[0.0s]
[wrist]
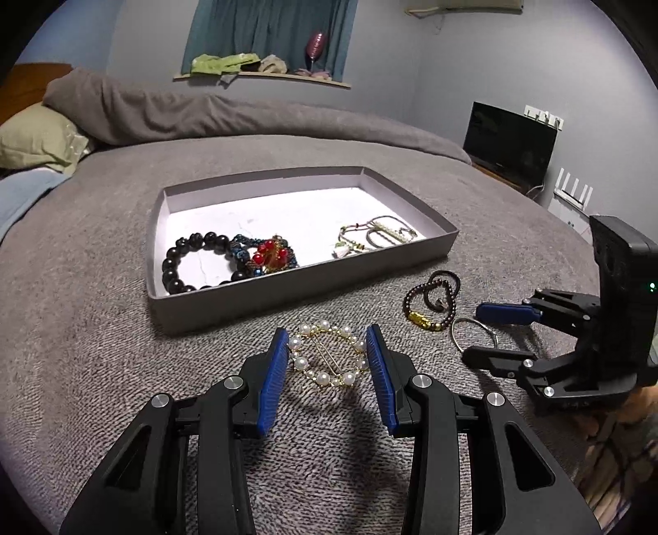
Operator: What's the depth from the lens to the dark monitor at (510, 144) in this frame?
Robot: 124.1 centimetres.
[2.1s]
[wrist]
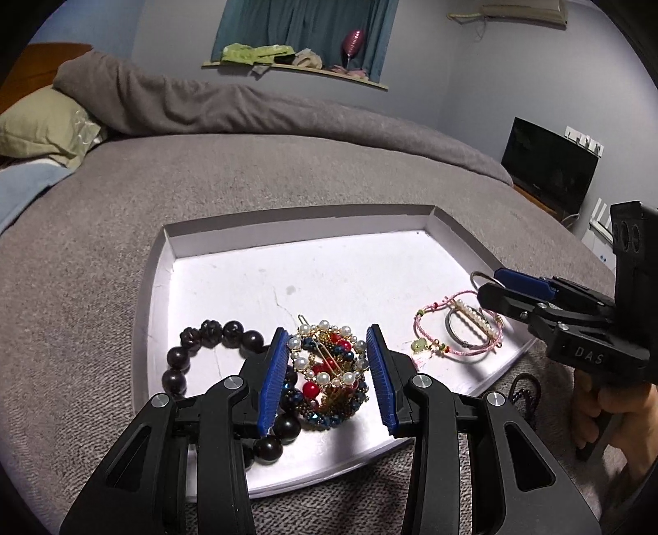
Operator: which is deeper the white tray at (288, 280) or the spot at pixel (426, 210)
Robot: The spot at pixel (426, 210).
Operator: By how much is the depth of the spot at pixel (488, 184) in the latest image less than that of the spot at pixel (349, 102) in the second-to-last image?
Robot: 136.7 centimetres.
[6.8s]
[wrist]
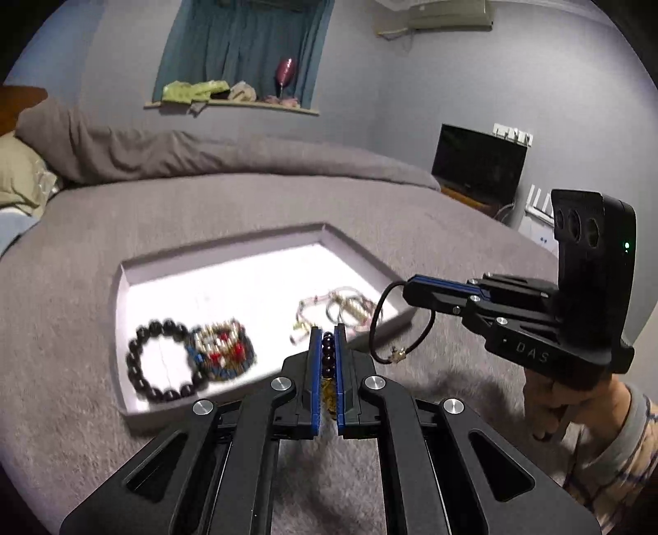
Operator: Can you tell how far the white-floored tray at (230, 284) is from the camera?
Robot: 27.6 centimetres.
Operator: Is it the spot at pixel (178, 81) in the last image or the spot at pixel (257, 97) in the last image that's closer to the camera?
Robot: The spot at pixel (178, 81) in the last image.
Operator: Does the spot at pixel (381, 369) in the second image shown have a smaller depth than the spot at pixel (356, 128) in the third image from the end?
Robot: Yes.
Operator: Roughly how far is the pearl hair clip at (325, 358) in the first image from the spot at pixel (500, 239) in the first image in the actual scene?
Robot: 36.4 centimetres.
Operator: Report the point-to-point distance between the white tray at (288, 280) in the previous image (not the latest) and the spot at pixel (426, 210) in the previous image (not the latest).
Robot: 18.8 centimetres.
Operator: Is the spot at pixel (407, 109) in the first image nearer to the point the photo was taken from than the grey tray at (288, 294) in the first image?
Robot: No.
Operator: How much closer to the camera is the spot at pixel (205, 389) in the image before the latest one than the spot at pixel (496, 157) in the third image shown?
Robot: 118.4 centimetres.
